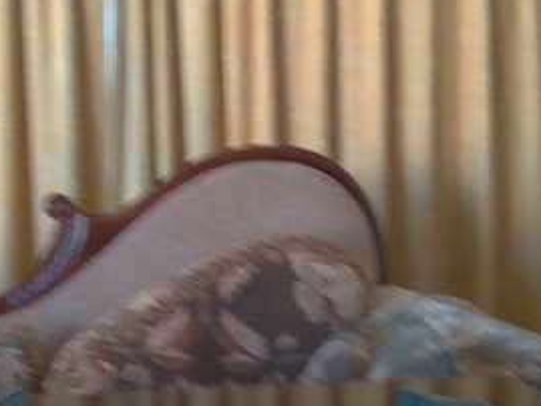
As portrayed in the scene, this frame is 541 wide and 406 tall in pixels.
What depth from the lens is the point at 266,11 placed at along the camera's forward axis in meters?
2.55

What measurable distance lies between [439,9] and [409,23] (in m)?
0.12

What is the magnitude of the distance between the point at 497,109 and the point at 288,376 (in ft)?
4.67

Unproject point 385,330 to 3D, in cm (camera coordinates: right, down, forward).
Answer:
(23.3, 26.5, 166.5)

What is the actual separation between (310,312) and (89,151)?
1.03 meters

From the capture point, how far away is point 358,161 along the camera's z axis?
8.557ft

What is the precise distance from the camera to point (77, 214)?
1908 mm

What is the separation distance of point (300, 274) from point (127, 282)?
429mm

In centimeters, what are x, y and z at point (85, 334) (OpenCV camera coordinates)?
(-40.1, 28.6, 166.6)

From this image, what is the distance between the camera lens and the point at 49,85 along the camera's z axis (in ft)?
7.76

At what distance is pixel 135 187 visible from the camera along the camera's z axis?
2.42 m

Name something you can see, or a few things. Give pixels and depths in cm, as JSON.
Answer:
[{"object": "sofa", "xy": [204, 280], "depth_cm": 169.9}]

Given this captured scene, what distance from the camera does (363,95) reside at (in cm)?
261.6

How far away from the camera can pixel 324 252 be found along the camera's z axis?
1.76m

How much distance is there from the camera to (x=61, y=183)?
2347 millimetres
